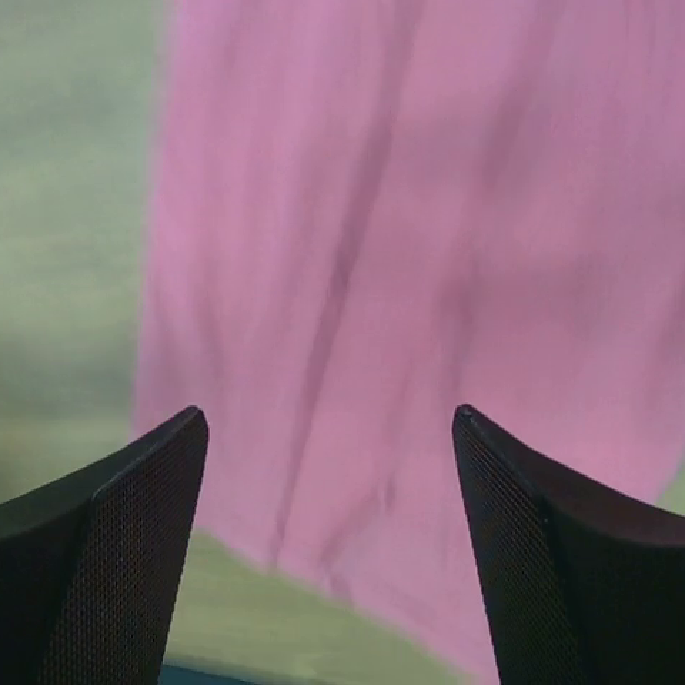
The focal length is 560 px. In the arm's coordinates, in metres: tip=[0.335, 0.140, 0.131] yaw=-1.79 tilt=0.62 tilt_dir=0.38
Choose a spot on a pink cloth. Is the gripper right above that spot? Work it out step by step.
Pink cloth: pixel (524, 210)
Spot straight below the gripper: (432, 300)
Gap right in the image ≈ 0.036 m
Gap up in the image ≈ 0.041 m
Image right, in the arm's axes = (cos(yaw), sin(yaw)) = (cos(-1.79), sin(-1.79)) = (-0.217, -0.976)
Image up, in the arm's axes = (-sin(yaw), cos(yaw)) = (0.976, -0.217)
Move = gap right × image right + gap up × image up = 0.036 × (-0.217, -0.976) + 0.041 × (0.976, -0.217) = (0.032, -0.044) m
Goal = tip + move = (0.335, 0.140) + (0.032, -0.044) = (0.367, 0.096) m
Distance to move = √(0.032² + (-0.044)²) = 0.054 m
Lined up (within 0.02 m)? 0.054 ≥ 0.02, so no
